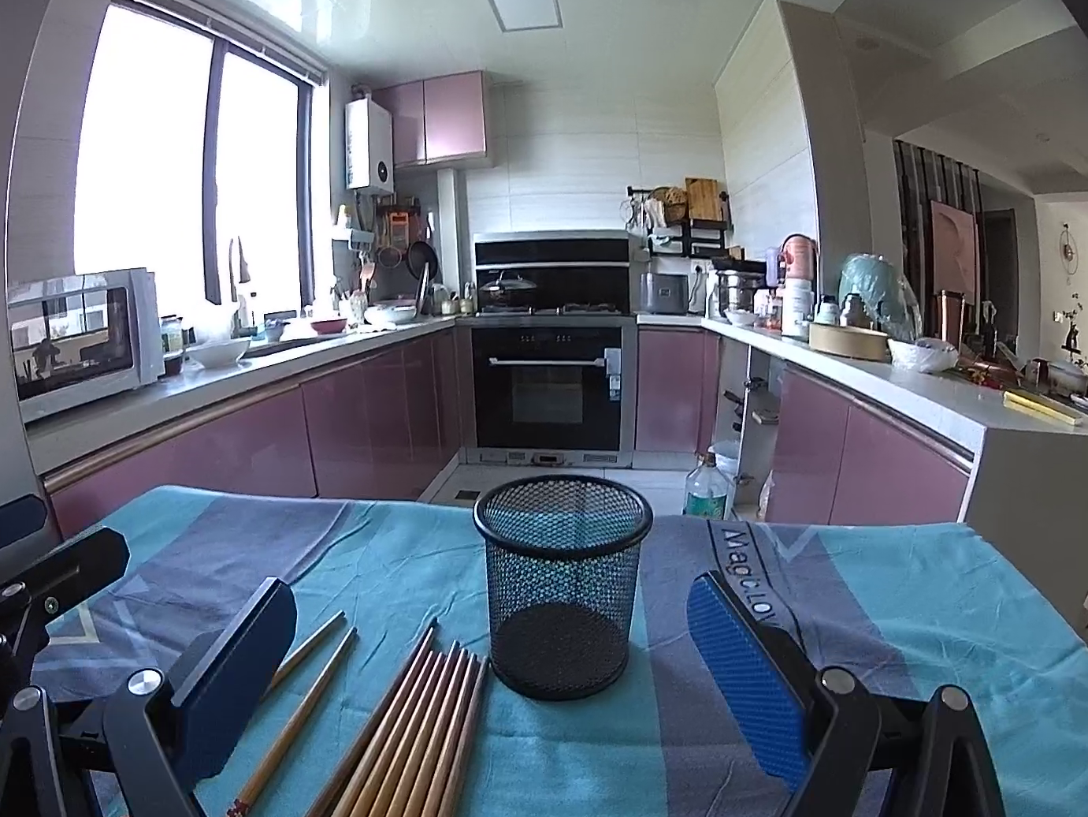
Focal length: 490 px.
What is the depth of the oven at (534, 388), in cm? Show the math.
Real size ≈ 79.7 cm
Edges: (474, 387), (633, 391)
Apparent size = √((633 - 474)² + (391 - 387)²) = 159 px
Distance = focal length × real size / apparent size = 490 × 79.7 / 159 = 245.6 cm
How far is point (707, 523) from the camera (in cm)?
37.6
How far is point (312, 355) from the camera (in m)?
1.165
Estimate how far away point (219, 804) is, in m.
0.154
